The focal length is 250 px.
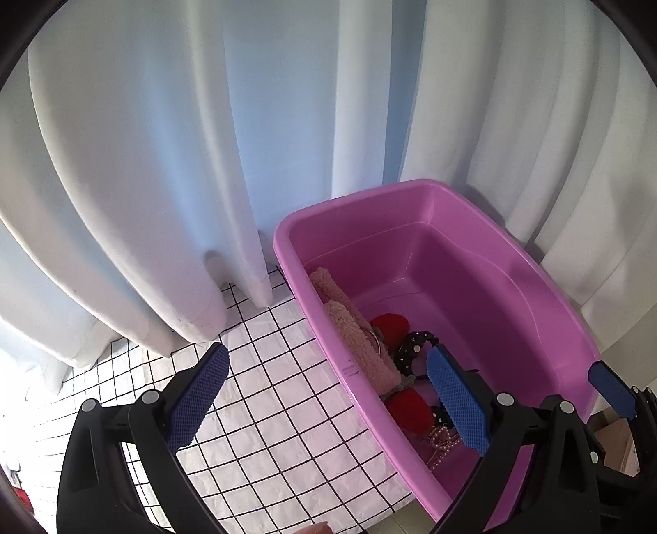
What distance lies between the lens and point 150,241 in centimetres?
20.7

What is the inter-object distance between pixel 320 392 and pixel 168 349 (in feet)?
0.814

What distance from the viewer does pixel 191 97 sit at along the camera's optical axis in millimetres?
147

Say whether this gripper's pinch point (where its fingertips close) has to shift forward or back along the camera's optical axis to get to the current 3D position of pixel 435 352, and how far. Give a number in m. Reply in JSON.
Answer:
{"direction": "back", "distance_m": 0.030}

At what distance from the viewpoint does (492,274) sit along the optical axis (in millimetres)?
282

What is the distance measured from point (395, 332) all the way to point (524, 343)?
0.186 m

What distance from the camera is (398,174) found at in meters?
0.346

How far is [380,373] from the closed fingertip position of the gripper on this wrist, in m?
0.095

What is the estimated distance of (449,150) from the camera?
0.919 feet

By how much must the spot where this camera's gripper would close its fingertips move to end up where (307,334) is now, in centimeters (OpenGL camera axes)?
(-3.2, -5.5, -24.5)

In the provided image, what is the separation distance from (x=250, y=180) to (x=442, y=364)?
0.955 ft

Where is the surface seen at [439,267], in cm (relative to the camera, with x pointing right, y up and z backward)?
(17.1, 1.1, -36.4)

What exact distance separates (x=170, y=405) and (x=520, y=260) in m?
0.333

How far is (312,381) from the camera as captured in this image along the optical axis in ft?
1.081

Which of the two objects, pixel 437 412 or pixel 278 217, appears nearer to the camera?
pixel 437 412

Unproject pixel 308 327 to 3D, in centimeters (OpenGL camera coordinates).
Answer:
(-3.2, -8.1, -38.3)

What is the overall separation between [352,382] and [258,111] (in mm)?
276

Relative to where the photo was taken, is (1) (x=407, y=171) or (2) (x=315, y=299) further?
(1) (x=407, y=171)

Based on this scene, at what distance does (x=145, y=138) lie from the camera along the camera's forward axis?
0.543ft

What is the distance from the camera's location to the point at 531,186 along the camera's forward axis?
0.677 feet

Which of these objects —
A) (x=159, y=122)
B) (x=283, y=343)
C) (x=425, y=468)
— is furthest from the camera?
(x=283, y=343)

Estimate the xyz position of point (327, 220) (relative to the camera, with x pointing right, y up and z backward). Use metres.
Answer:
(-0.002, 0.060, -0.274)

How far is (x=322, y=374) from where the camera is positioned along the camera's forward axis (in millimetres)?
337

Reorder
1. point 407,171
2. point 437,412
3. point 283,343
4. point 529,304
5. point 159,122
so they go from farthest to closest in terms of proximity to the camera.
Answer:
point 283,343
point 407,171
point 437,412
point 529,304
point 159,122

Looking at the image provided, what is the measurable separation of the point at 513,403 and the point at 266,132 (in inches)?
12.29

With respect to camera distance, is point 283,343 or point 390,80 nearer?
point 390,80

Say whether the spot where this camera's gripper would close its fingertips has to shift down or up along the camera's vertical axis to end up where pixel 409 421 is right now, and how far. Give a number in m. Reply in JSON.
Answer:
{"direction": "down", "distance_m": 0.117}
